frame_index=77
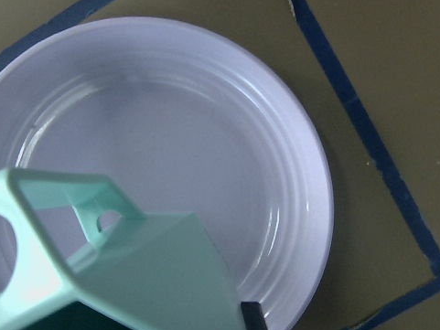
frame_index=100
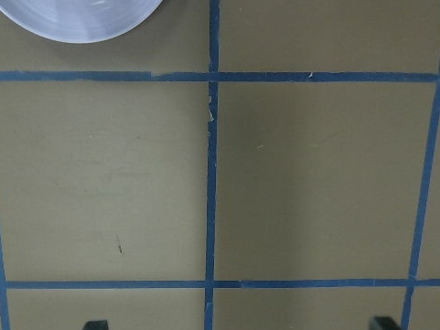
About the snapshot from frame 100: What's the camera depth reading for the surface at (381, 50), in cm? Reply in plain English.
44.9cm, roughly.
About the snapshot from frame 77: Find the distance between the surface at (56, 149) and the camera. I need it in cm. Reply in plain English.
Around 23.3cm.
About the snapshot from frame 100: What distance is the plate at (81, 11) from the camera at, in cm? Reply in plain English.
Its depth is about 41.4cm.
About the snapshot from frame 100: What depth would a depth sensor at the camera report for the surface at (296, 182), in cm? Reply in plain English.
Maybe 47.7cm.
